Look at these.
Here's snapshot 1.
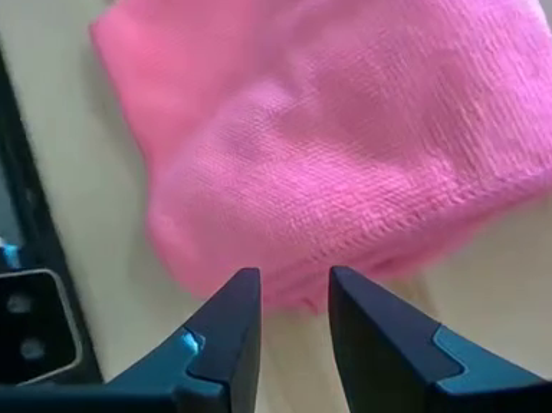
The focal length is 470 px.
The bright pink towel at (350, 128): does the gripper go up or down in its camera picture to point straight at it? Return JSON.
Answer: {"value": "up"}
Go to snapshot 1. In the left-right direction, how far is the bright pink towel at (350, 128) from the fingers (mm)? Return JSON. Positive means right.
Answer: {"right_mm": 16}
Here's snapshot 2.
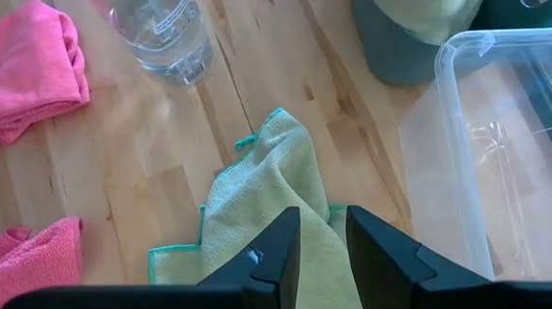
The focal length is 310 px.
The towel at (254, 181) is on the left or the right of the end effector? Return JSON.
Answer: {"value": "left"}
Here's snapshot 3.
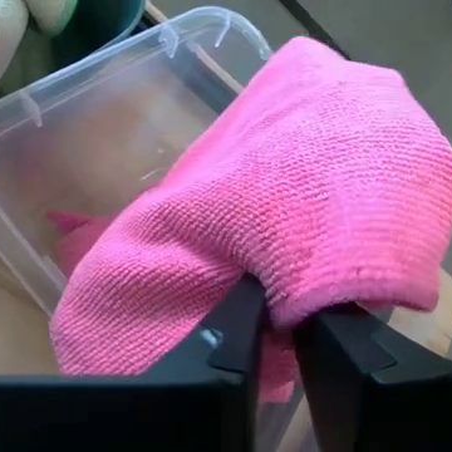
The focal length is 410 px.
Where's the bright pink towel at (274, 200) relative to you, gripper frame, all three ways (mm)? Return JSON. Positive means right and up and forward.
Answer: {"right_mm": -4, "up_mm": 26, "forward_mm": -1}
